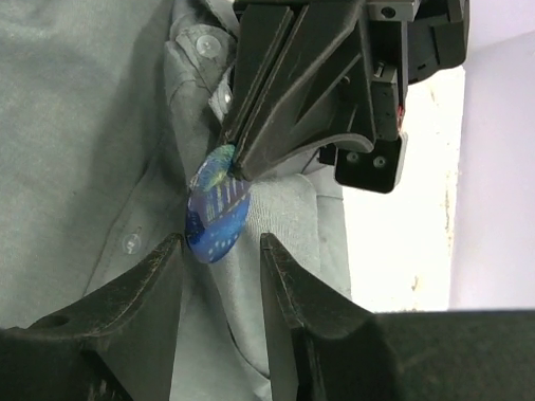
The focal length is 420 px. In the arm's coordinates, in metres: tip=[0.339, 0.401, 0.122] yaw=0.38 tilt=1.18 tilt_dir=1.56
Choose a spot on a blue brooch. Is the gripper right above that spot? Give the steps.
Blue brooch: at (219, 200)
Spot straight below the gripper: (220, 244)
Offset right in the picture ≈ -0.005 m
Offset up in the picture ≈ 0.015 m
Picture right, in the arm's axes = (cos(yaw), sin(yaw)) = (cos(0.38), sin(0.38)) = (0.929, 0.371)
Picture up, in the arm's axes = (-sin(yaw), cos(yaw)) = (-0.371, 0.929)
Move = offset right × picture right + offset up × picture up = -0.005 × (0.929, 0.371) + 0.015 × (-0.371, 0.929) = (-0.010, 0.012) m
Target = tip + move = (0.339, 0.401) + (-0.010, 0.012) = (0.329, 0.413) m
Distance to move = √((-0.010)² + 0.012²) = 0.016 m
Lined up (within 0.02 m)? 0.016 < 0.02, so yes
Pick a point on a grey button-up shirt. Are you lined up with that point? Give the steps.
Grey button-up shirt: at (63, 60)
Spot straight below the gripper: (220, 244)
Offset right in the picture ≈ -0.030 m
Offset up in the picture ≈ 0.089 m
Picture right, in the arm's axes = (cos(yaw), sin(yaw)) = (cos(0.38), sin(0.38)) = (0.929, 0.371)
Picture up, in the arm's axes = (-sin(yaw), cos(yaw)) = (-0.371, 0.929)
Move = offset right × picture right + offset up × picture up = -0.030 × (0.929, 0.371) + 0.089 × (-0.371, 0.929) = (-0.061, 0.072) m
Target = tip + move = (0.339, 0.401) + (-0.061, 0.072) = (0.278, 0.473) m
Distance to move = √((-0.061)² + 0.072²) = 0.094 m
Lined up (within 0.02 m)? 0.094 ≥ 0.02, so no
